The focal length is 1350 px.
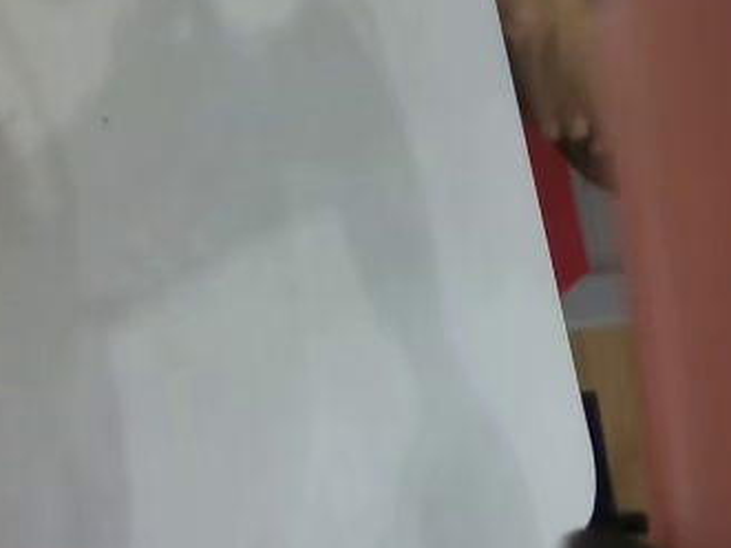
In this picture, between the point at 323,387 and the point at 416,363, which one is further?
the point at 416,363

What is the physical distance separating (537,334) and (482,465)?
91 millimetres

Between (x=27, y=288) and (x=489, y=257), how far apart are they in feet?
0.936

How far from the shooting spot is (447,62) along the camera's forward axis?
54.7cm

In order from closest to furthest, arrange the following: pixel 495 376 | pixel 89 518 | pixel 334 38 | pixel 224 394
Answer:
pixel 89 518 < pixel 224 394 < pixel 334 38 < pixel 495 376

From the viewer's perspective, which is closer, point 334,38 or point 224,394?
point 224,394

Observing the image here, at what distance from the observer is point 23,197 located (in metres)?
0.311

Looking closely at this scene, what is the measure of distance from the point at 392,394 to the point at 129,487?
0.500ft

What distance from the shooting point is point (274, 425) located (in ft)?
1.301

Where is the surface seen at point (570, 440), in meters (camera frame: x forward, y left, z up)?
(0.628, -0.094, -0.077)

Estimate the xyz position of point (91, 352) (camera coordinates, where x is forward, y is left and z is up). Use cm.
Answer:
(32.5, 6.7, -1.9)

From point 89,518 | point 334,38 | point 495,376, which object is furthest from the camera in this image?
point 495,376

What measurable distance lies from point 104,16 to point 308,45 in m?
0.105

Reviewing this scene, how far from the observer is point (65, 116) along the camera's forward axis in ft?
1.078

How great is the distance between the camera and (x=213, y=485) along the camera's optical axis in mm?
364

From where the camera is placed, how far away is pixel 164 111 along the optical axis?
36.7 centimetres

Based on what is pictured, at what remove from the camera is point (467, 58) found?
0.568m

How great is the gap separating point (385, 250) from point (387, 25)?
85 millimetres

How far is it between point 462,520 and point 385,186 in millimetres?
130

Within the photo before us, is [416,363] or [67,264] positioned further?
[416,363]

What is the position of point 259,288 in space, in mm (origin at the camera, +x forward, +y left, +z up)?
(398, 31, -4)

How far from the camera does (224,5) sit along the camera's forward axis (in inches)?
15.75

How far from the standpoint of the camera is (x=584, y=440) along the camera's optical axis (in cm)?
64.5
